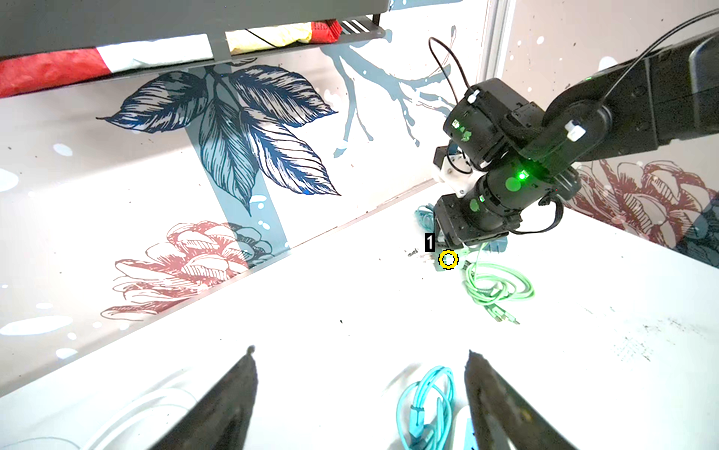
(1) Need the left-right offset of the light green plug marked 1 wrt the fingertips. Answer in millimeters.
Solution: Right by 151 mm
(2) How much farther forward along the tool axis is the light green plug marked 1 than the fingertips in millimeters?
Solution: 279 mm
